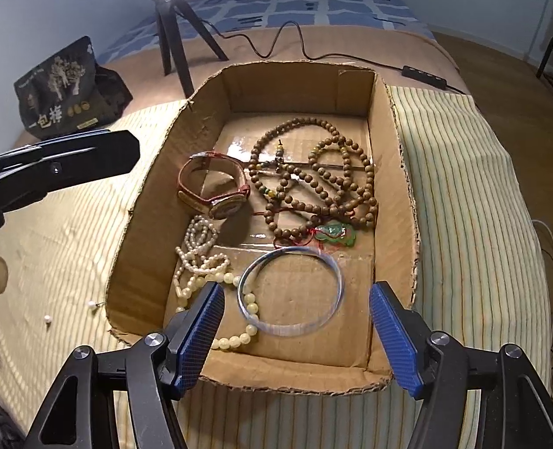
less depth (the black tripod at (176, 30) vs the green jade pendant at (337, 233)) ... the green jade pendant
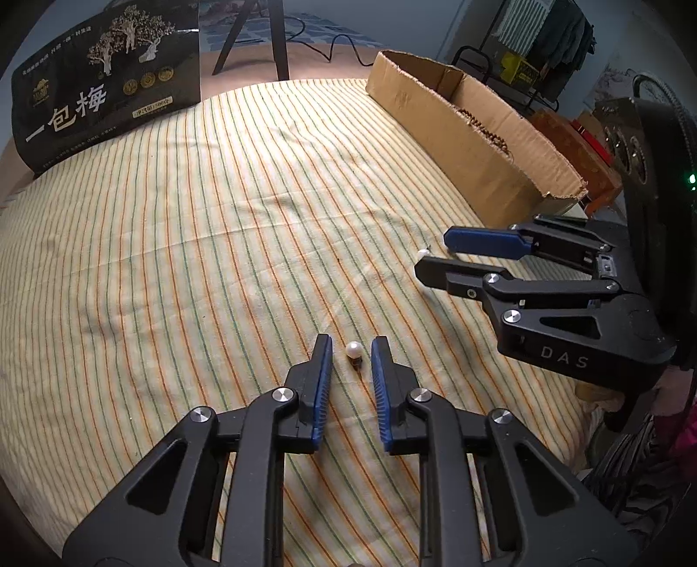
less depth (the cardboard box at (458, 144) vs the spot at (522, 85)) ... the cardboard box at (458, 144)
